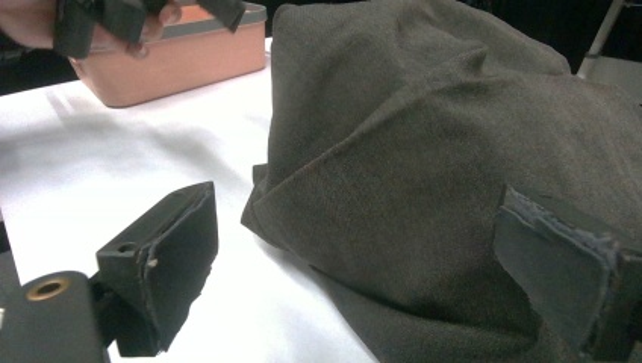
The camera is separated from the cloth at (424, 173) by 134 mm.
Between the spot at (94, 186) and the spot at (388, 38), the one more in the foreground is the spot at (388, 38).
Measured from the camera, the farther of the spot at (418, 23) and the spot at (100, 86) is the spot at (100, 86).
Between the spot at (270, 183) and the spot at (206, 123), the greater distance from the camera belongs to the spot at (206, 123).
The spot at (259, 111) appears at a camera distance of 417 mm.
The segment joining the cloth at (424, 173) and the spot at (100, 86) has a length of 440 mm.
